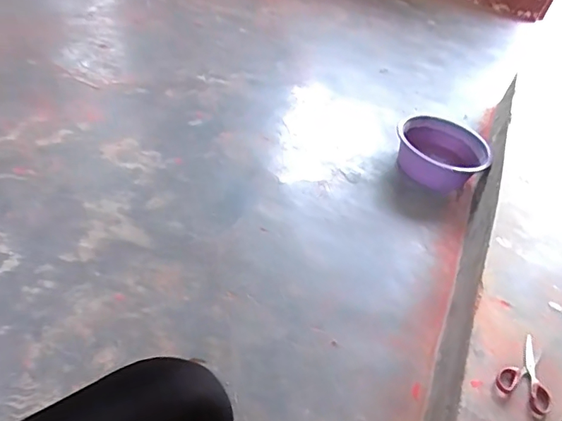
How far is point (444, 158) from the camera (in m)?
1.439
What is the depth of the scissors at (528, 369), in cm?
82.7
